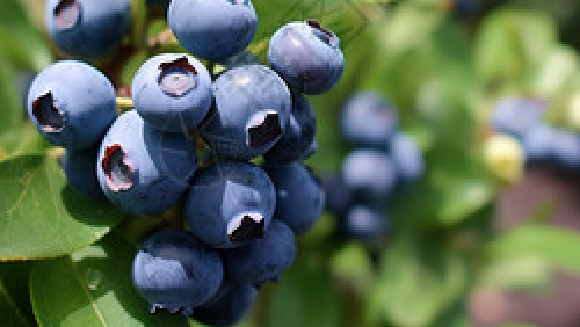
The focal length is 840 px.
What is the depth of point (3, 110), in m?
0.192
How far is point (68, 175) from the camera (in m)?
0.143
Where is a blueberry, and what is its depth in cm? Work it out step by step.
Location: (145, 165)
Endpoints: (107, 131), (177, 200)
Apparent span = √((177 − 107)² + (200 − 131)²) = 98 px
Real span ≈ 1.6 cm
Depth = focal length × real span ÷ apparent span = 840 × 1.6 ÷ 98 = 13.7 cm
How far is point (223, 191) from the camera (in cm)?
13.3
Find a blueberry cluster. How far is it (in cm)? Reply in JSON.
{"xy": [193, 133], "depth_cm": 14.0}
